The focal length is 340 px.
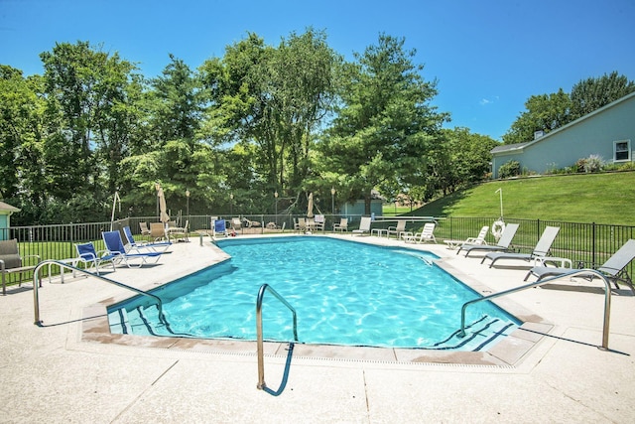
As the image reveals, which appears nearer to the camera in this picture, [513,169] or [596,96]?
[513,169]

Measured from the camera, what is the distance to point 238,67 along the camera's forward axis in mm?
29578

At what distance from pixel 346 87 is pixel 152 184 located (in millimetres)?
15894

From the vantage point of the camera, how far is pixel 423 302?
7414mm

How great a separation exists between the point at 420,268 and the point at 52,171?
27.7 m

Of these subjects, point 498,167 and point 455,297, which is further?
point 498,167

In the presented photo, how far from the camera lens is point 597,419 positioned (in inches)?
99.6

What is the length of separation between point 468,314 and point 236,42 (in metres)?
32.1

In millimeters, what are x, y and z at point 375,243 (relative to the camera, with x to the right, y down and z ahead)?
(2590, 1417, 15055)

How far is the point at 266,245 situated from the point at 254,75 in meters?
17.8

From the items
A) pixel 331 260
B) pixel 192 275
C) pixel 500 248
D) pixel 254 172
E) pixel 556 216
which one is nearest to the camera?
pixel 192 275

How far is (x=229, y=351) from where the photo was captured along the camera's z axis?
386cm

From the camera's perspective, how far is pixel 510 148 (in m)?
30.1

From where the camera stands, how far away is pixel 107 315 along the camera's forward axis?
17.2ft

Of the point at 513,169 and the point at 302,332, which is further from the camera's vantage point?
the point at 513,169

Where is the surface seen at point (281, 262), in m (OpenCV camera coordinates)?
(-1.33, 1.85, 12.37)

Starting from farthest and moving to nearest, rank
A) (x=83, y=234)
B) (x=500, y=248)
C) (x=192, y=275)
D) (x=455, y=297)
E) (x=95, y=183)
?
1. (x=95, y=183)
2. (x=83, y=234)
3. (x=500, y=248)
4. (x=192, y=275)
5. (x=455, y=297)

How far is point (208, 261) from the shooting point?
34.3ft

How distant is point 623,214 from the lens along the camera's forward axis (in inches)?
617

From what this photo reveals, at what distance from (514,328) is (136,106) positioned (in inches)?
1182

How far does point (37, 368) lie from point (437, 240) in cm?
1479

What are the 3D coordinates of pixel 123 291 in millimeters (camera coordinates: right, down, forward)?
(-3811, 1560, 6629)

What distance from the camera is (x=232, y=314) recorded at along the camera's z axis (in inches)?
265
